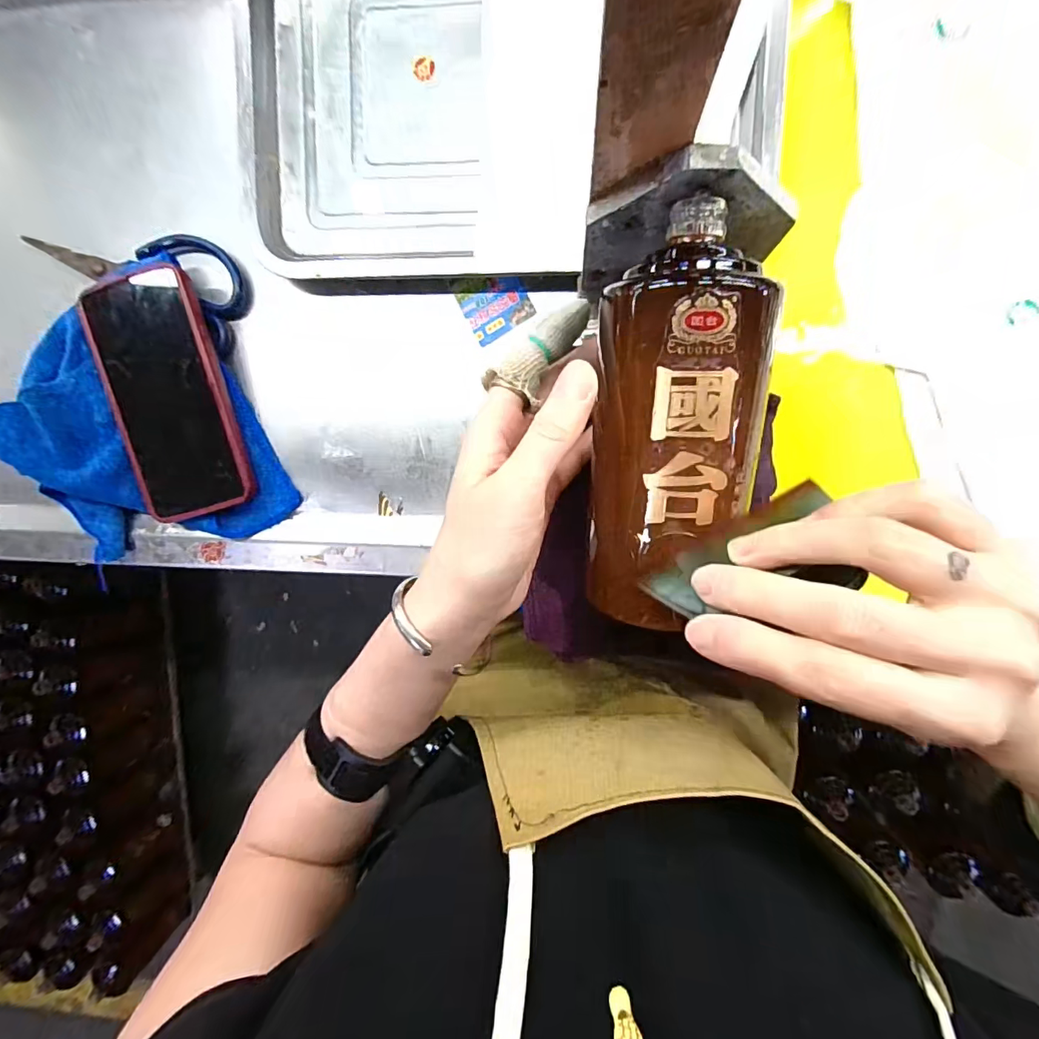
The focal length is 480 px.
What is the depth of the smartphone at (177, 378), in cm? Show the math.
Edges: (126, 273), (209, 514)
Actual span across the line of sight ≈ 18.0 cm
Apparent span = √((209 - 126)² + (514 - 273)²) = 255 px
Distance = focal length · actual span / apparent span = 480 · 18.0 / 255 = 33.9 cm
